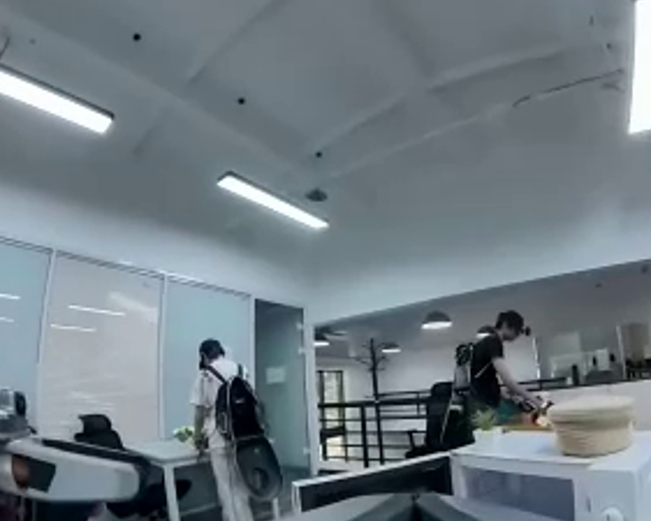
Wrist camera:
So is point <390, 1> further from the camera than 18ft, would you say?
A) No B) Yes
=> A)
I want to know how far point <390, 1> is from point <214, 316>.
A) 23.2ft B) 11.6ft
=> B)
Roughly how much farther back than point <346, 109> is point <580, 325>?
A) 1.4ft B) 2.3ft
=> B)
What depth would a depth sensor at the camera report for point <214, 316>?
A) 9.1ft B) 13.4ft
=> B)
